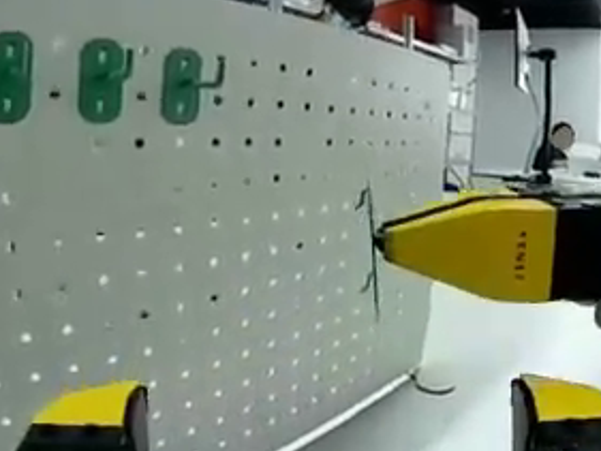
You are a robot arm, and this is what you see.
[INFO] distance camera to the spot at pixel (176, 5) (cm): 23
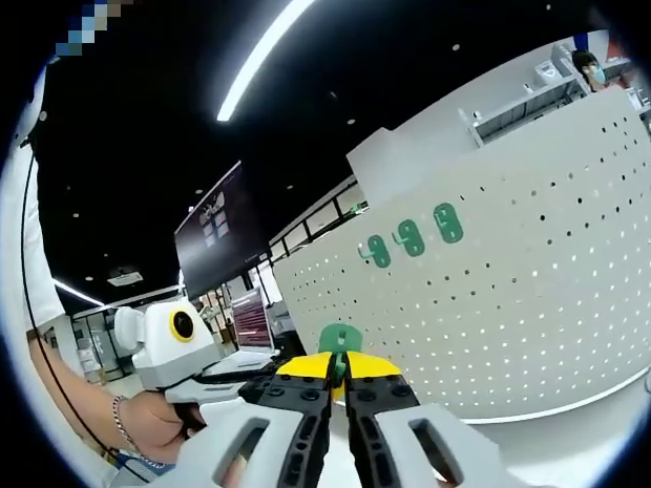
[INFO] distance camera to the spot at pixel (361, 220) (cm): 30
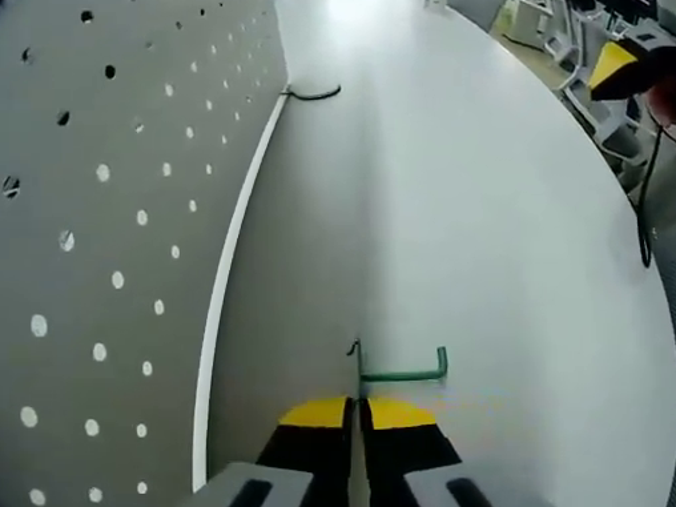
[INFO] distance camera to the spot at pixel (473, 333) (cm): 13
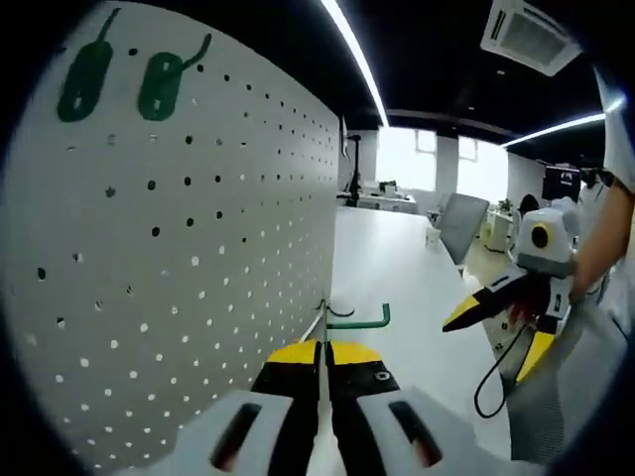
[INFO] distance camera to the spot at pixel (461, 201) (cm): 100
